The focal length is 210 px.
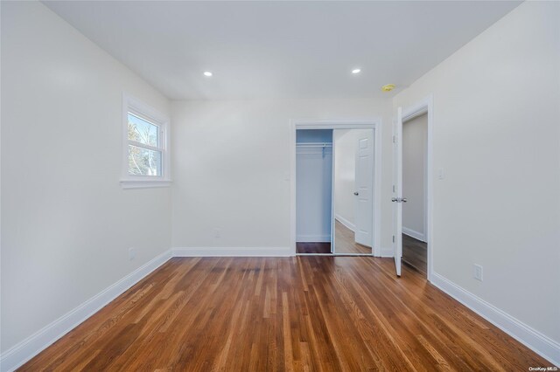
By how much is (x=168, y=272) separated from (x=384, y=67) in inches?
141

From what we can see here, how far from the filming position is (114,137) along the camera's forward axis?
7.14 ft

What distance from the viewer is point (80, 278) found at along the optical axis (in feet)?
5.88

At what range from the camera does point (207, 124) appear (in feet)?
10.8

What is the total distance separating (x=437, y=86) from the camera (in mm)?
2369

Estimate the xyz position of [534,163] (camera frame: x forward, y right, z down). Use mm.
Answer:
(1487, 1769, -155)

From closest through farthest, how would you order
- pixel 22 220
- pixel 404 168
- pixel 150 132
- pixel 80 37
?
pixel 22 220 → pixel 80 37 → pixel 150 132 → pixel 404 168

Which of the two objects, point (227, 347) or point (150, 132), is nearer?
point (227, 347)

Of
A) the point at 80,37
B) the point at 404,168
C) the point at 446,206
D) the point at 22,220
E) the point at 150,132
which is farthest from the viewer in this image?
the point at 404,168

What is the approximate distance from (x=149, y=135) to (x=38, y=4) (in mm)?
1545

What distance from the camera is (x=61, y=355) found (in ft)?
4.70

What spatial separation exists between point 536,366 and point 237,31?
315cm

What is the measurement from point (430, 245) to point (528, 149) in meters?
1.38

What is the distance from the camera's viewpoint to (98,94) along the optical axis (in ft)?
6.55

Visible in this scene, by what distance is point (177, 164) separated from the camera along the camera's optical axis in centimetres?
329

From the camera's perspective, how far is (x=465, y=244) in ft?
6.70

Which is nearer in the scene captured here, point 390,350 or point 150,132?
point 390,350

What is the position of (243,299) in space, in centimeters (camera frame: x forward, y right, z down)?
(209, -35, 112)

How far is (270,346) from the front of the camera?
1491mm

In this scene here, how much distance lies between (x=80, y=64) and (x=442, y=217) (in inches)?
148

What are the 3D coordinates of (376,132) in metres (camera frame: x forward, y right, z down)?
(3.29, 1.49, -0.83)

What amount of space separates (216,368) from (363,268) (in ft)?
7.03

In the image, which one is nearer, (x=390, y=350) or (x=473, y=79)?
(x=390, y=350)
